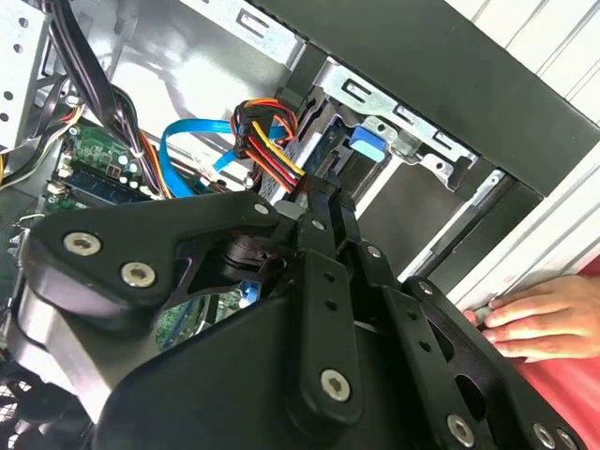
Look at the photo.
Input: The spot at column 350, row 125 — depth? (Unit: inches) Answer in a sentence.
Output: Relative to the camera, the spot at column 350, row 125 sits at a depth of 6.7 inches.
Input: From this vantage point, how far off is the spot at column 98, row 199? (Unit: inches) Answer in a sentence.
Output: From where the picture was taken, the spot at column 98, row 199 is about 12.1 inches away.
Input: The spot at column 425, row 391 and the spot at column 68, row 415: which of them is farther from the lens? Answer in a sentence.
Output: Between the spot at column 425, row 391 and the spot at column 68, row 415, the more distant from the lens is the spot at column 68, row 415.
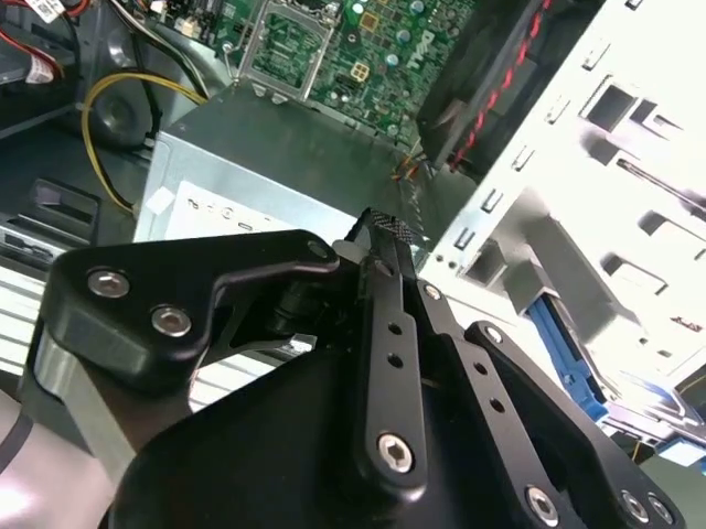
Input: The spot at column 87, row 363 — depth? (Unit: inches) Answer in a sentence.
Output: Relative to the camera, the spot at column 87, row 363 sits at a depth of 2.8 inches.
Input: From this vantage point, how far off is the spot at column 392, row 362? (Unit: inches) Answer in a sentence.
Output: From where the picture was taken, the spot at column 392, row 362 is about 3.5 inches away.
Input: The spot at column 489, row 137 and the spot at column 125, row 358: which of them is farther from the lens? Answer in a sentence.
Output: Between the spot at column 489, row 137 and the spot at column 125, row 358, the more distant from the lens is the spot at column 489, row 137.
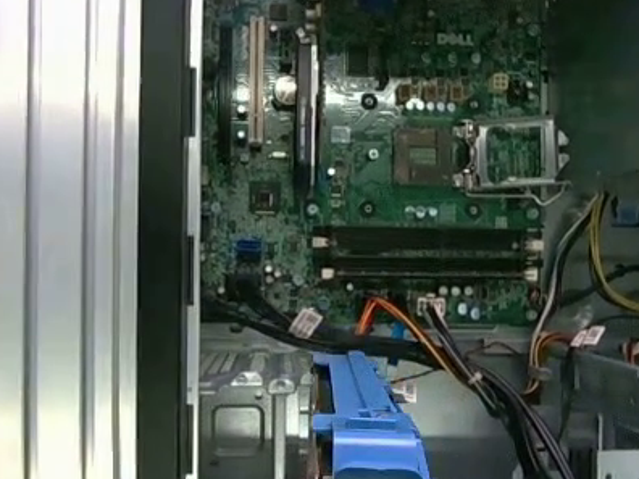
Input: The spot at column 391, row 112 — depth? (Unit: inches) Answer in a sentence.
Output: Relative to the camera, the spot at column 391, row 112 sits at a depth of 17.9 inches.
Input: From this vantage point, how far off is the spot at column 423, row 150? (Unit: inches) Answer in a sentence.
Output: From where the picture was taken, the spot at column 423, row 150 is about 17.8 inches away.
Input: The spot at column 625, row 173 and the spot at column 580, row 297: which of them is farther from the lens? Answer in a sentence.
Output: Between the spot at column 625, row 173 and the spot at column 580, row 297, the more distant from the lens is the spot at column 580, row 297.
